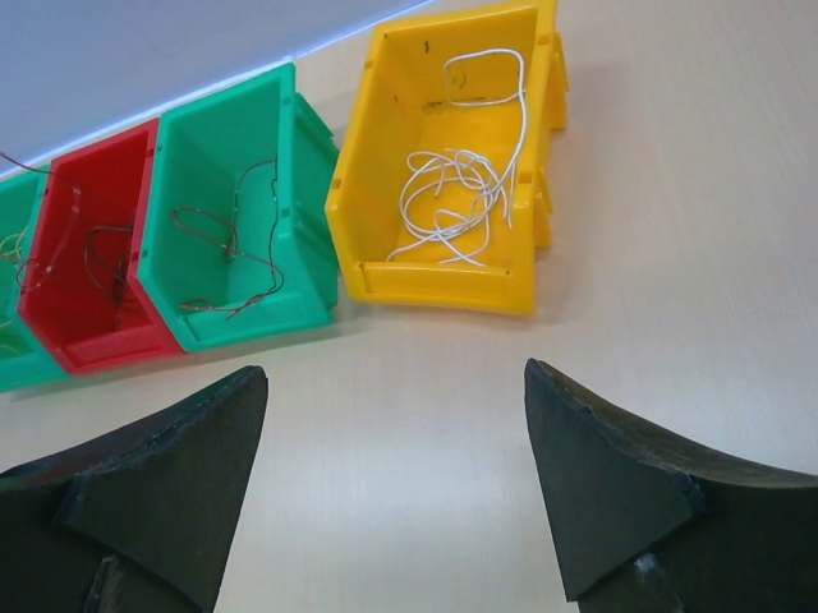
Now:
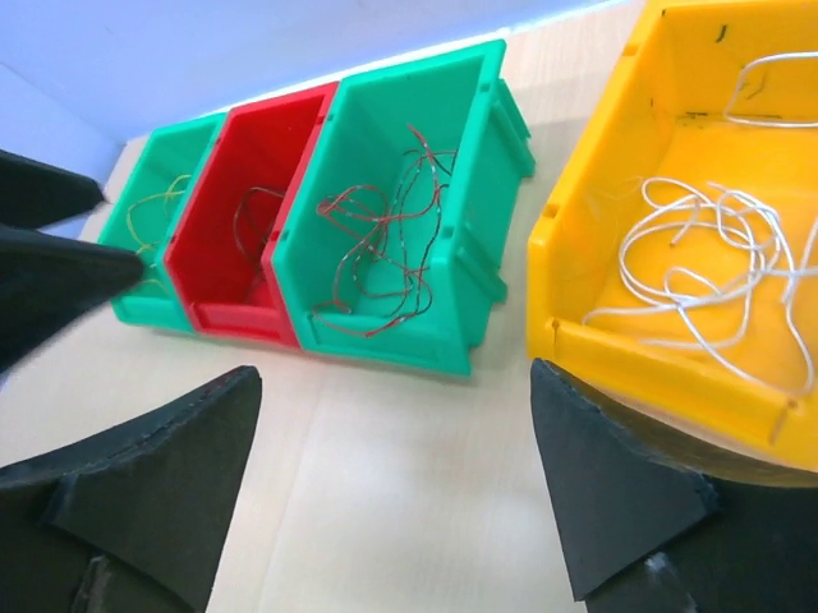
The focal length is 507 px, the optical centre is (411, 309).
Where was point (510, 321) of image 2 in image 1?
[340, 280]
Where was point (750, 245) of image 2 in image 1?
[482, 186]
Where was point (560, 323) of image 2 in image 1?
[364, 264]
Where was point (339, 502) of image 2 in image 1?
hidden
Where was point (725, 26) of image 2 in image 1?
[426, 41]
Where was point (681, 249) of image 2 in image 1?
[442, 198]
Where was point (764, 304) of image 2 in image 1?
[497, 222]
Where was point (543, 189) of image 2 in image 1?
hidden
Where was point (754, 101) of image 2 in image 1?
[464, 89]
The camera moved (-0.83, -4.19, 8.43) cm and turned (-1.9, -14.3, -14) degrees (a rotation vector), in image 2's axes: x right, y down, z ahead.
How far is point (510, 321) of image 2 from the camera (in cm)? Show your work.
Same point in image 1: (340, 280)
Lens distortion: small
Without the rotation = (340, 280) rotated by (1.9, 14.3, 14) degrees = (477, 262)
Disparity in y = 262 - 321 = -59 px
Pixels from centre = 262 - 309 = -47 px
Depth = (focal length * move down - pixels from centre * move ahead) / disparity = (507 * (-4.19) - (-47) * 8.43) / (-59) = (-2124.33 - (-396.21)) / (-59) = -1728.12 / (-59) = 29.3 cm
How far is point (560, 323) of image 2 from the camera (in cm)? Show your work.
Same point in image 1: (364, 264)
Lens distortion: small
Without the rotation = (364, 264) rotated by (1.9, 14.3, 14) degrees = (505, 252)
Disparity in y = 252 - 323 = -71 px
Pixels from centre = 252 - 309 = -57 px
Depth = (focal length * move down - pixels from centre * move ahead) / disparity = (507 * (-4.19) - (-57) * 8.43) / (-71) = (-2124.33 - (-480.51)) / (-71) = -1643.82 / (-71) = 23.2 cm
